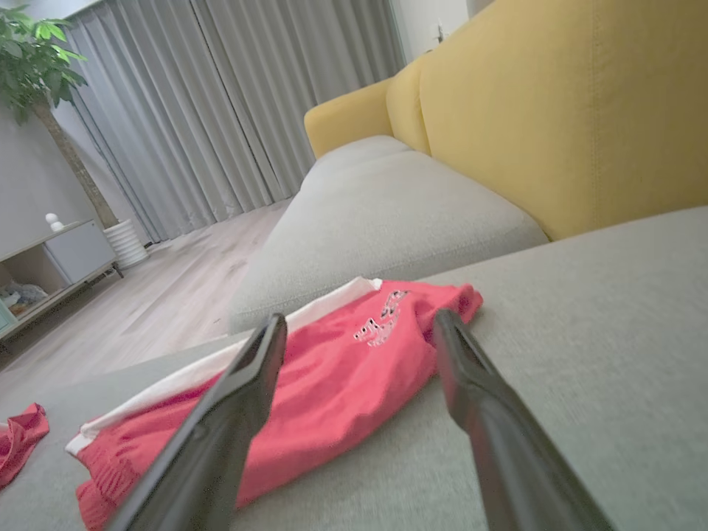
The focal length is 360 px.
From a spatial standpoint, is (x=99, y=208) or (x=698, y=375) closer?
(x=698, y=375)

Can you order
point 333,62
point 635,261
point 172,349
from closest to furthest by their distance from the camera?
point 635,261, point 172,349, point 333,62

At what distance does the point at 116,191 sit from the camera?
11.660ft

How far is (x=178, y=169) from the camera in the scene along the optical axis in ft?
11.770

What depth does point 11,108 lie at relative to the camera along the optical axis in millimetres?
2570

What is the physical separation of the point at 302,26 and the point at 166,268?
229.6cm

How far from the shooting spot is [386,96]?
2.559 meters

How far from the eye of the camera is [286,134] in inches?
138.34

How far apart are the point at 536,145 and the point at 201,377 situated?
1.891ft

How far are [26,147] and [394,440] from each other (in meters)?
3.590

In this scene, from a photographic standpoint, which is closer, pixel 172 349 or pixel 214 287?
pixel 172 349

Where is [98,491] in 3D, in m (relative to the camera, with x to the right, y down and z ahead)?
(-0.145, 0.128, 0.192)

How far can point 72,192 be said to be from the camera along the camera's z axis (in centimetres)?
297.4

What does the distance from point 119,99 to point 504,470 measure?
4.193 m

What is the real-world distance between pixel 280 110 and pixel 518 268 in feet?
11.426

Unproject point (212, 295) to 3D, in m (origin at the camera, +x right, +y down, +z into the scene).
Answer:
(-0.691, 0.149, 1.779)

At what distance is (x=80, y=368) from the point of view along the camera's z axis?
1492 millimetres

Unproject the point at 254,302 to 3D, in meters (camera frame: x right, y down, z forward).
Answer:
(-0.168, 0.063, 0.614)

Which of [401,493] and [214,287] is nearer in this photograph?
[401,493]

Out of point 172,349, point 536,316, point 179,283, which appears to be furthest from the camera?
point 179,283

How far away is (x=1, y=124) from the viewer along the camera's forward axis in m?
2.526

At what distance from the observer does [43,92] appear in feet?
8.831

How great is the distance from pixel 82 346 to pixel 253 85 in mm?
2610
